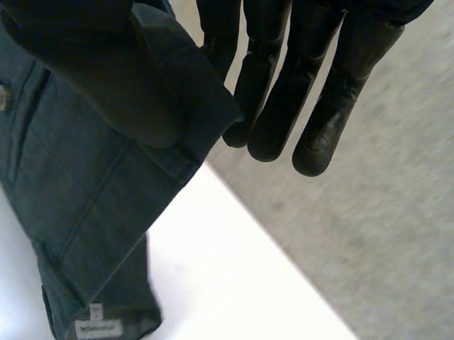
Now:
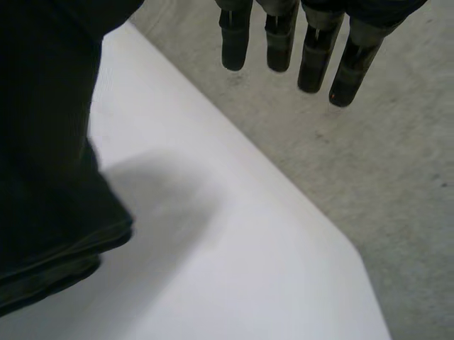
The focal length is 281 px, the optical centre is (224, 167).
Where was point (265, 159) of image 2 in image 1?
[298, 273]
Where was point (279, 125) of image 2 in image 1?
[311, 246]
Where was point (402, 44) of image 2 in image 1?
[414, 196]
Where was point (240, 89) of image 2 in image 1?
[280, 214]
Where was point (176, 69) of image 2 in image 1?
[233, 193]
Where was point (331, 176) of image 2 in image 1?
[357, 296]
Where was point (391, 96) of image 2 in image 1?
[408, 237]
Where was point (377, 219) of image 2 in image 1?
out of view
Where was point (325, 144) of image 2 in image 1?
[351, 268]
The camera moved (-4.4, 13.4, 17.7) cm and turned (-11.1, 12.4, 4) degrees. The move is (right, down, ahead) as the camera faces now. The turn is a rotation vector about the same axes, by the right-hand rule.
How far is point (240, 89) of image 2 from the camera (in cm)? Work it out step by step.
In image 1: (280, 214)
Lens distortion: small
Corrected for the turn = (280, 214) rotated by (11.1, -12.4, -4) degrees = (219, 157)
Disparity in y = 157 − 89 = 68 px
Pixels from centre = 157 − 167 = -10 px
Depth = (focal length × move down − pixels from centre × move ahead) / disparity = (281 × 13.4 − (-10) × 17.7) / 68 = (3765.4 − (-177)) / 68 = 3942.4 / 68 = 58.0 cm
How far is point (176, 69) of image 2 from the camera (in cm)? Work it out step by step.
In image 1: (233, 193)
Lens distortion: small
Corrected for the turn = (233, 193) rotated by (11.1, -12.4, -4) degrees = (171, 140)
Disparity in y = 140 − 69 = 71 px
Pixels from centre = 140 − 167 = -27 px
Depth = (focal length × move down − pixels from centre × move ahead) / disparity = (281 × 13.4 − (-27) × 17.7) / 71 = (3765.4 − (-477.9)) / 71 = 4243.3 / 71 = 59.8 cm
